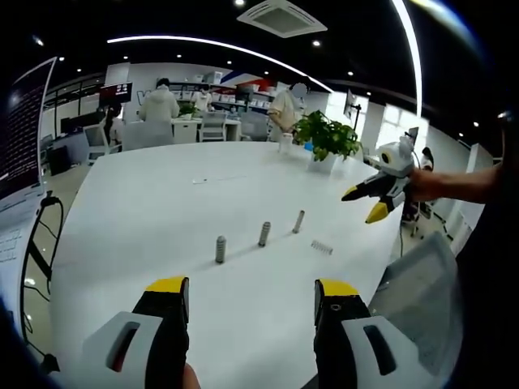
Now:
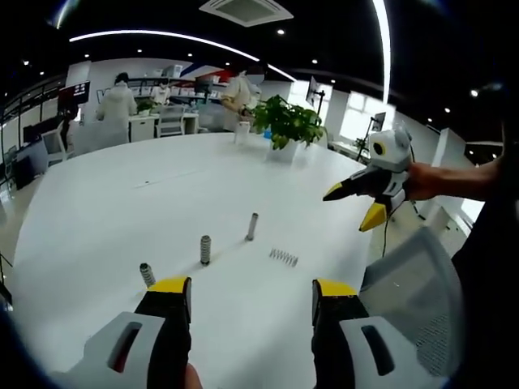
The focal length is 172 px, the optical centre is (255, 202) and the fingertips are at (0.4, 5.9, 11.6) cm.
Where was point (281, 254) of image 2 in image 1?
[320, 245]
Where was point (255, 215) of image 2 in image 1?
[303, 212]
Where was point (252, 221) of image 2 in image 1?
[299, 217]
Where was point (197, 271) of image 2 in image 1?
[251, 253]
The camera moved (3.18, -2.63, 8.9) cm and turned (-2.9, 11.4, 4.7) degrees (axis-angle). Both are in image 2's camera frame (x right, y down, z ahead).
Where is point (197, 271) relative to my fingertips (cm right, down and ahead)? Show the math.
Same point in image 1: (251, 253)
Lens distortion: too large to triangulate
Depth by eye ≈ 24.2 cm
Right of the camera ≈ -9.0 cm
Down from the camera ≈ 10.9 cm
From the fingertips = (right, down, depth) - fingertips = (-9.0, 10.9, 24.2) - (0.4, 5.9, 11.6) = (-9.4, 5.0, 12.6) cm
Between the fingers? no
